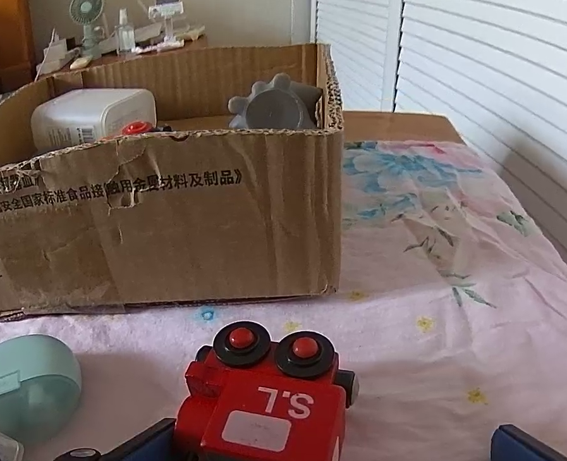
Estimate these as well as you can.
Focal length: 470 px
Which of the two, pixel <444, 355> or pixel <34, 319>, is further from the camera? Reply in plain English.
Ranking pixel <444, 355> and pixel <34, 319> by depth, the farther comes out as pixel <34, 319>.
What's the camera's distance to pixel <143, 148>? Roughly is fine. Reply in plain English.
The distance between the lens and pixel <143, 148> is 6 in.
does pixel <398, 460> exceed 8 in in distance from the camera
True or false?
False.
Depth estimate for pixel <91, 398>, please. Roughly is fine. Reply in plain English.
The image puts pixel <91, 398> at a depth of 6 in.
